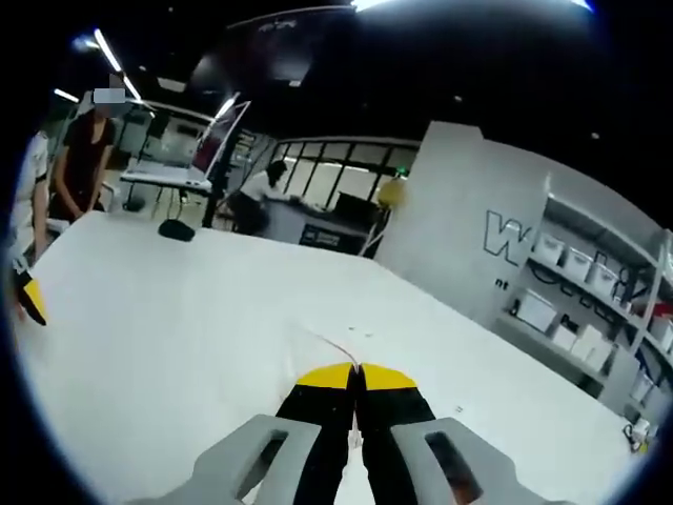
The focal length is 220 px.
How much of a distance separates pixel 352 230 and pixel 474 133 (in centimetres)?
212.9

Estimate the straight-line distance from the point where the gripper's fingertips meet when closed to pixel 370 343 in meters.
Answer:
0.249

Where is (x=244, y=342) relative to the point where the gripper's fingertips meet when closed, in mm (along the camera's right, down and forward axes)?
(-142, 44, 114)

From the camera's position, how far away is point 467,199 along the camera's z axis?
7.583 feet

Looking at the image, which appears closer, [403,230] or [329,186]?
[403,230]

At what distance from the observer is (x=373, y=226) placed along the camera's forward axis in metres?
2.771

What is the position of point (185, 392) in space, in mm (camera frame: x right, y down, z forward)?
(-148, 118, 133)

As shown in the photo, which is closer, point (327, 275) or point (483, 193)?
point (327, 275)

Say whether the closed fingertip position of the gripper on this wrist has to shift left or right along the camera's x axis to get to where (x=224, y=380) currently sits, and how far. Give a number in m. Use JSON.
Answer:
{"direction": "left", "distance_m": 0.136}

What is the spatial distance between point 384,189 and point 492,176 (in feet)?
4.516

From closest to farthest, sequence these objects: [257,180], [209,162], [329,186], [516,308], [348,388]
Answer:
[348,388]
[209,162]
[516,308]
[257,180]
[329,186]

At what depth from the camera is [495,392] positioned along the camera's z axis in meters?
0.306

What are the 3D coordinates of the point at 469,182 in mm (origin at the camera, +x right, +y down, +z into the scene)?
(1453, -967, 2295)

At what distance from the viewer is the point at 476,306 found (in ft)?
7.048

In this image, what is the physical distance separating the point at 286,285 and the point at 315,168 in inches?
189.12

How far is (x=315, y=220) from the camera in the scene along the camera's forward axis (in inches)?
90.14

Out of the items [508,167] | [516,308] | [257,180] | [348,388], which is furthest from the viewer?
[257,180]

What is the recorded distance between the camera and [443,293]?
242.0 cm

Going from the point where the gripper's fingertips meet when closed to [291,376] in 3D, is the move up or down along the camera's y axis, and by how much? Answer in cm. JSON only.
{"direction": "down", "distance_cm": 7.5}

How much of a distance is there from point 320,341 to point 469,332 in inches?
20.45

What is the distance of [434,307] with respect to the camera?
0.730 m

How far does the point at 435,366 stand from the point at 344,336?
0.180 metres

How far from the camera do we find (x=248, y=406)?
0.522 feet

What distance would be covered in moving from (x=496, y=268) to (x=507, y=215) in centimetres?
63.0

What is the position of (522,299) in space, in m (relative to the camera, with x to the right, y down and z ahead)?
(1.600, 0.344, 1.590)

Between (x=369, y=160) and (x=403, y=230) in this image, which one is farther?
(x=369, y=160)

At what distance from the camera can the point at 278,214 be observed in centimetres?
239.7
